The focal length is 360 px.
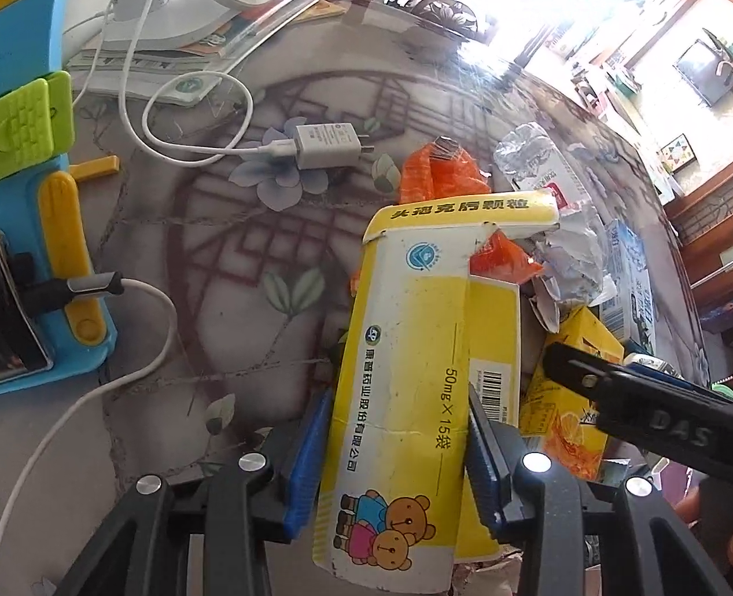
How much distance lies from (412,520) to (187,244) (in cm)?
18.3

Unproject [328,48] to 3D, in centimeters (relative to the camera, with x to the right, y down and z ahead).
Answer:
(-4.6, -27.2, 31.9)

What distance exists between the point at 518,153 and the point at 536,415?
0.214 m

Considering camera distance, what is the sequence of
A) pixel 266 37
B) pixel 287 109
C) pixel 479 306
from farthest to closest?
pixel 266 37 > pixel 287 109 > pixel 479 306

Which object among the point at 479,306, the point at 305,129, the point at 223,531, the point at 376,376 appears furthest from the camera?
the point at 305,129

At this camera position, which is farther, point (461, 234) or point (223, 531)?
point (461, 234)

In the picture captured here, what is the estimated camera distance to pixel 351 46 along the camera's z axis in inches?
13.16

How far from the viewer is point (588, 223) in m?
0.245

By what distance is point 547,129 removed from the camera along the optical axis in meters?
0.401

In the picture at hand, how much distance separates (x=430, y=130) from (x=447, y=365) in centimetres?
27.3

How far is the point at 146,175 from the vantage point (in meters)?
0.197

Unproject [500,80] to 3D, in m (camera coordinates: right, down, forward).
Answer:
(0.186, -0.319, 0.420)

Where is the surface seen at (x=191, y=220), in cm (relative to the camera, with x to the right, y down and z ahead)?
(-10.7, -4.8, 19.5)

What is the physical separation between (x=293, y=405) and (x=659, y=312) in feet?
1.384

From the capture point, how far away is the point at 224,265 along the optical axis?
192mm

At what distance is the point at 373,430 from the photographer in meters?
0.093

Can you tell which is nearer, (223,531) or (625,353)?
(223,531)

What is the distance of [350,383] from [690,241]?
9.137ft

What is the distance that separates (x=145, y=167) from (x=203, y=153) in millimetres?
44

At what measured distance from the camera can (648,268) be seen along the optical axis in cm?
35.3

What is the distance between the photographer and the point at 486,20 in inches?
53.40

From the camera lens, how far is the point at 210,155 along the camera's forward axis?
217 mm

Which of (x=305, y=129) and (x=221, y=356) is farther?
(x=305, y=129)
